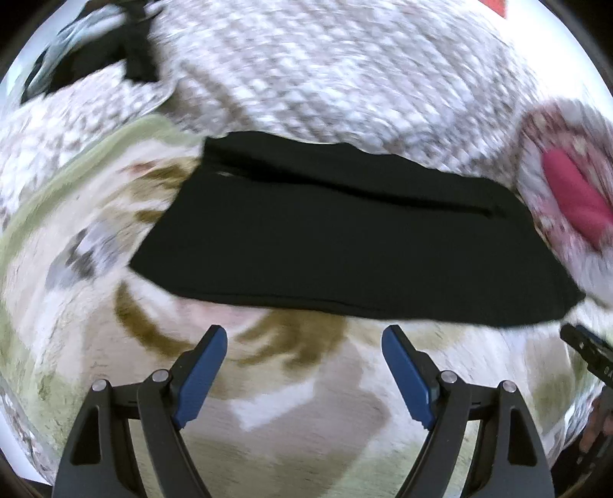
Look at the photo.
In the comparison between the spot at pixel 494,192 and the bed at 306,413, the closer to the camera is the bed at 306,413.
The white-and-grey checked blanket at 326,69 lies at roughly 328 mm from the camera.
The estimated depth of the folded black pants at 345,245 from the camera is 197 mm.
The photo places the spot at pixel 346,345 at a depth of 141 mm.
The distance between the lens and the spot at pixel 258,223 is 204 mm.
